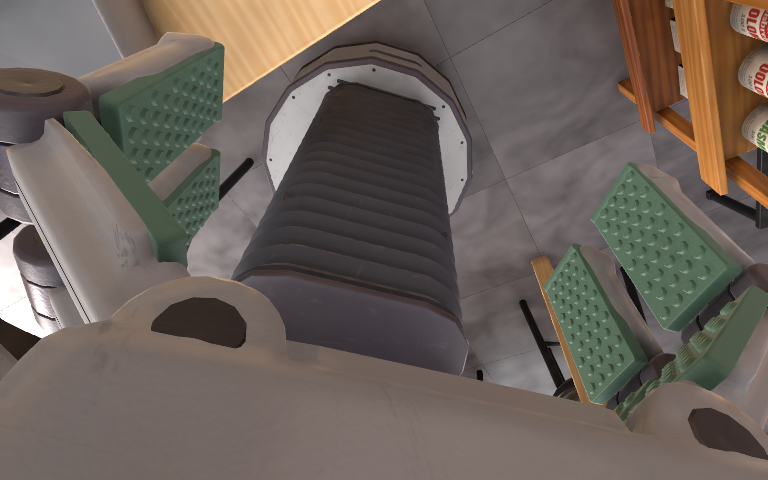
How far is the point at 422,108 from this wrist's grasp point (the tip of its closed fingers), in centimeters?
97.5

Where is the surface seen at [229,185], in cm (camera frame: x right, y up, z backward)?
(-48.6, 17.1, -133.3)

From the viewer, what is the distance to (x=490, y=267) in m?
1.708

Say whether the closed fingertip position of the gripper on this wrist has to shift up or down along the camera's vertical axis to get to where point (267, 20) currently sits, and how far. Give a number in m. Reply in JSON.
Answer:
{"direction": "up", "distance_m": 0.261}

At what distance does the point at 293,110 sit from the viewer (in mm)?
1100

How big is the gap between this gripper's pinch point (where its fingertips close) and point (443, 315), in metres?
0.379

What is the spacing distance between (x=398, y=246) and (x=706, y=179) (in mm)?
689

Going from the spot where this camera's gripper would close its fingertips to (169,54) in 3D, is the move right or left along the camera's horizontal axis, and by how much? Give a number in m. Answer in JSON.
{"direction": "left", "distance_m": 0.053}

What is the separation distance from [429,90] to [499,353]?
1399mm

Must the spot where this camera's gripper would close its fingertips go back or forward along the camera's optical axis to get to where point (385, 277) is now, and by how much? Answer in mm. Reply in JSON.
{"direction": "forward", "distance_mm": 390}

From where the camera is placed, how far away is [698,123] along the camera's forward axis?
77.6cm

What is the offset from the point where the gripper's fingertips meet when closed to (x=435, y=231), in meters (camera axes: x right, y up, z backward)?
(0.068, -0.004, -0.496)

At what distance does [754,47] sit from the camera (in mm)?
711

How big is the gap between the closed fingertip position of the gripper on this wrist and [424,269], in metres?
0.432

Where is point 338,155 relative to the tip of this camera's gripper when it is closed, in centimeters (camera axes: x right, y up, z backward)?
(-8.6, 12.8, -59.7)

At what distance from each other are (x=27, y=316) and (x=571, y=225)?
2.490 m

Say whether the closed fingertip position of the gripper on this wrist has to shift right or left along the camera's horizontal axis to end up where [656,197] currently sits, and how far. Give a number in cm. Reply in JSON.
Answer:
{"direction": "right", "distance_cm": 6.0}

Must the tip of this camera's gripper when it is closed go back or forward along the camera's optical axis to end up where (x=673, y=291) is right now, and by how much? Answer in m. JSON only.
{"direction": "back", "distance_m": 0.033}

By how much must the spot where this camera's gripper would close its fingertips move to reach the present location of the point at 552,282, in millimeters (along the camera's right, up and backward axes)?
(49, -31, -14)

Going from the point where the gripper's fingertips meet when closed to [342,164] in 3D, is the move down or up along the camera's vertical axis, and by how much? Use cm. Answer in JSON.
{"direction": "up", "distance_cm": 11.2}
